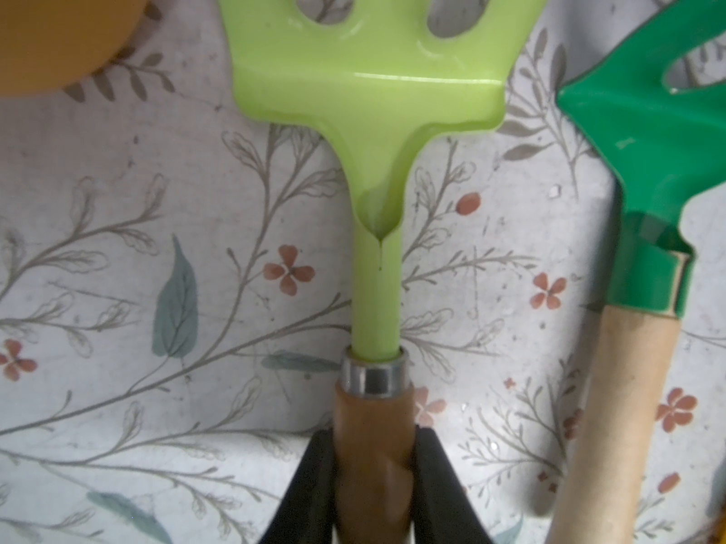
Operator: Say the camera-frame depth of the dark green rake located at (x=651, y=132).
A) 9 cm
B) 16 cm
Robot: A
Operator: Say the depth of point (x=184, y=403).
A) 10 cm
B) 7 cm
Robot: A
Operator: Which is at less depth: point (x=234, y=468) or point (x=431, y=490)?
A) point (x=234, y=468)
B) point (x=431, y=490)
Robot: B
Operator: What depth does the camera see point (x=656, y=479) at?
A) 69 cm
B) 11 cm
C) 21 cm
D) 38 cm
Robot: B
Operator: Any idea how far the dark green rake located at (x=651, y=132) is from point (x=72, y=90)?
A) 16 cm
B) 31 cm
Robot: A
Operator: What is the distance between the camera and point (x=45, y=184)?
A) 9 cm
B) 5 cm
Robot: A
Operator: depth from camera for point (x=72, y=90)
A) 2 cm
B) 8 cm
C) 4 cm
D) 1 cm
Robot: B
